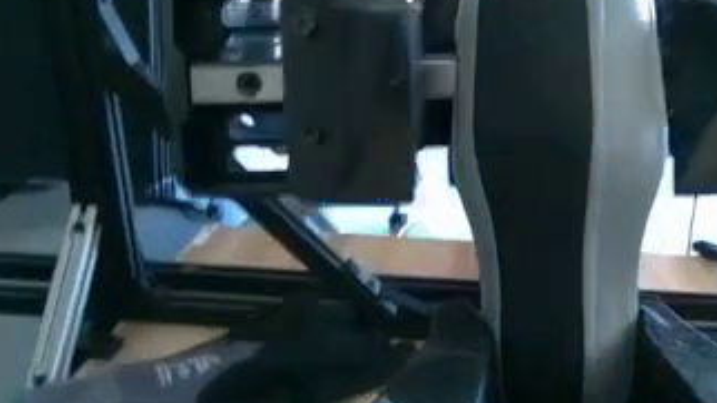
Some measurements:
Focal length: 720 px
- In this picture, how far from the camera is the spot at (x=319, y=248)?
- 59.9 cm
- In this picture, how far from the camera is the grey-and-black screwdriver handle @ (x=553, y=183)?
- 9.1 cm
- In this picture, how far from the camera is the spot at (x=23, y=183)?
- 278.0 cm
- In this picture, how far from the camera is the spot at (x=535, y=63)?
- 9.2 cm
